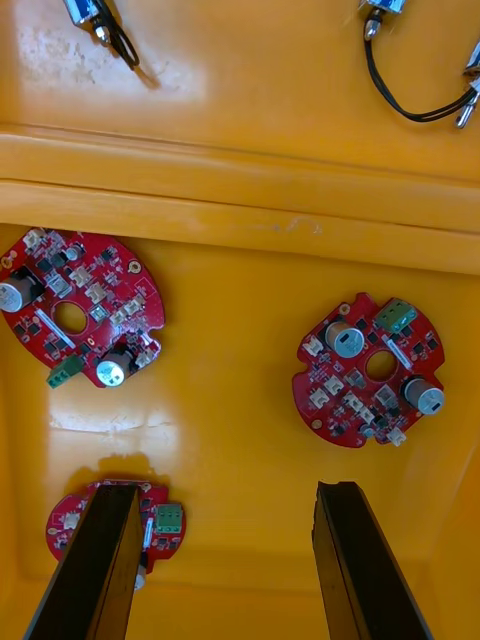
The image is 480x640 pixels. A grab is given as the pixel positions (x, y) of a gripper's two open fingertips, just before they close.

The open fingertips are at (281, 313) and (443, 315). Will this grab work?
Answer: Yes

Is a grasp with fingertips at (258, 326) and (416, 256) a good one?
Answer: No

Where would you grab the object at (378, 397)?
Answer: [[293, 422], [439, 376]]

